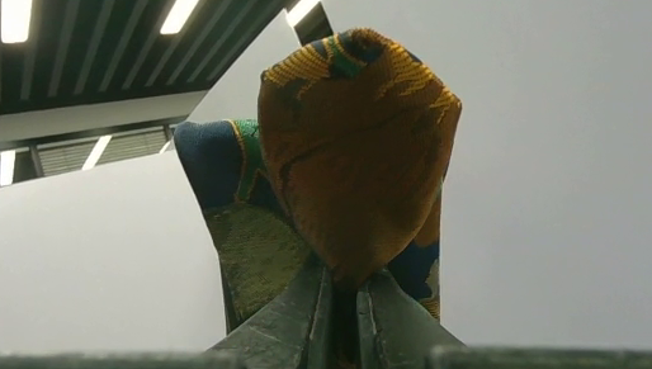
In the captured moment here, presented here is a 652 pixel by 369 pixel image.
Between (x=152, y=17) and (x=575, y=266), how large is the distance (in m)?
2.994

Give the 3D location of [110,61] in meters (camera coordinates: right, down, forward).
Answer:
(-1.314, -0.755, 3.451)

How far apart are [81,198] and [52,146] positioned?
346.9 centimetres

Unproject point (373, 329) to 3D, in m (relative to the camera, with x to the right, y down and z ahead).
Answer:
(0.008, 0.024, 0.090)

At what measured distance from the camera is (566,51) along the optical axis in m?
0.564

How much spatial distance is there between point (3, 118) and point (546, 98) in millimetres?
3859

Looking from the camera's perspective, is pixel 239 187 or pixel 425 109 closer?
pixel 425 109

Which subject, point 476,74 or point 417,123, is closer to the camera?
point 417,123

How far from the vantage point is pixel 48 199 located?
755mm

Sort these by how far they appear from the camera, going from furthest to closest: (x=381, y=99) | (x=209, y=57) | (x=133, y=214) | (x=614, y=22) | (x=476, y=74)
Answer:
(x=209, y=57) → (x=133, y=214) → (x=476, y=74) → (x=614, y=22) → (x=381, y=99)

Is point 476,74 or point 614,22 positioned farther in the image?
point 476,74

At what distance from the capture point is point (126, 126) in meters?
4.004

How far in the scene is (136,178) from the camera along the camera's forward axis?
0.805m

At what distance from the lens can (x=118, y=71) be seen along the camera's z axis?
3580 mm

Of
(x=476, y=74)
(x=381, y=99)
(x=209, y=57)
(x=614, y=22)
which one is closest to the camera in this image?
(x=381, y=99)

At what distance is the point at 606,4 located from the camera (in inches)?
20.69

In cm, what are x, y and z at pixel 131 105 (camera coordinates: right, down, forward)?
(-138.3, -56.1, 400.8)

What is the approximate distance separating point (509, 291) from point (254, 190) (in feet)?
1.901

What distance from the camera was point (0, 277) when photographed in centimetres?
70.5

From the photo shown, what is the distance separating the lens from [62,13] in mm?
2873

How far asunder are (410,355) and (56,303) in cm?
74.1

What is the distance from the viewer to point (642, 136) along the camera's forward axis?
1.668ft

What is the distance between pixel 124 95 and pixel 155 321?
11.494ft
